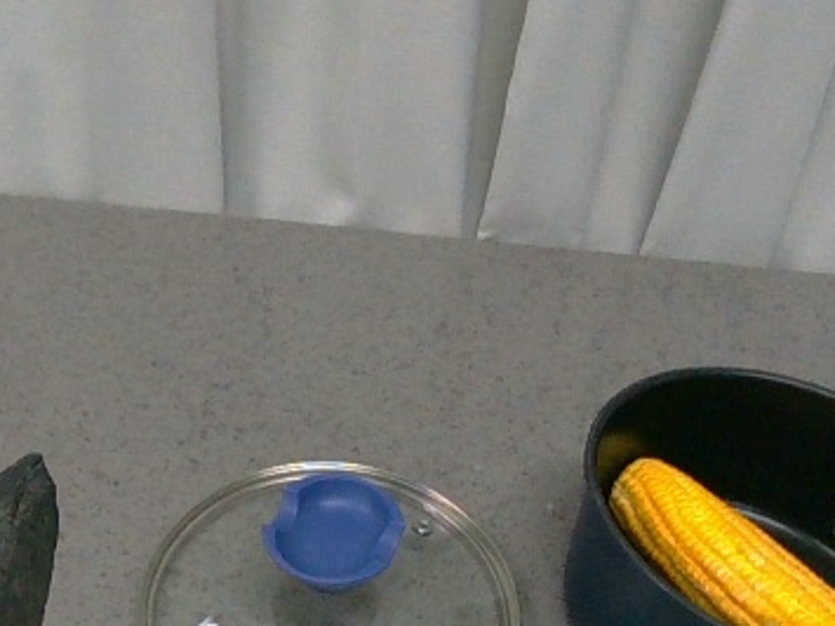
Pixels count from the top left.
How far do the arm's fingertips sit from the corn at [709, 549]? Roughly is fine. 0.33 meters
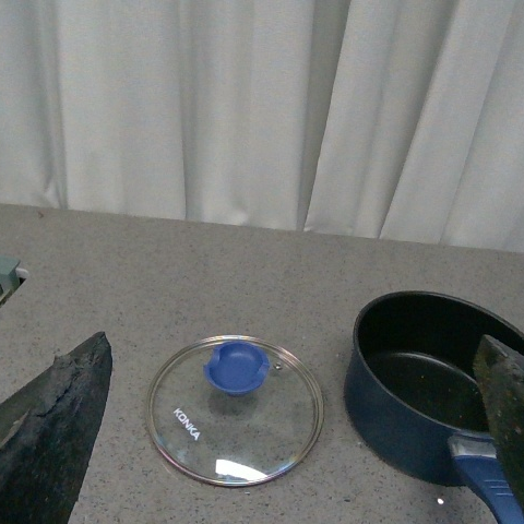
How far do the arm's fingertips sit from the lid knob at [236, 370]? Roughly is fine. 0.31 meters
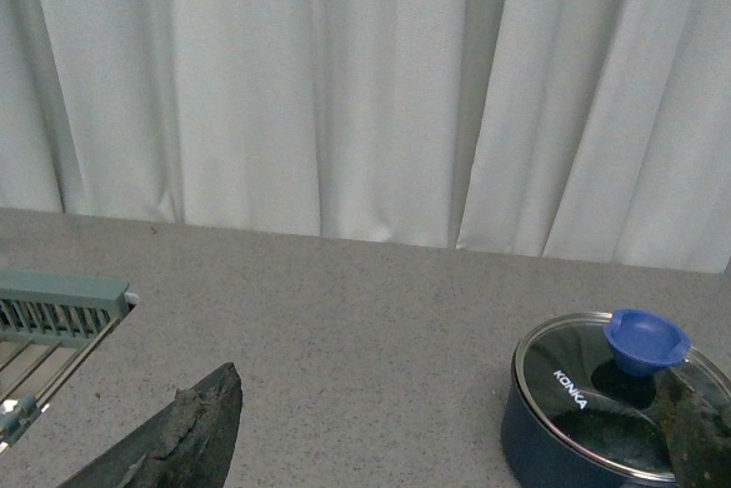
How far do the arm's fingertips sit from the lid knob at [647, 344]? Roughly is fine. 0.31 meters
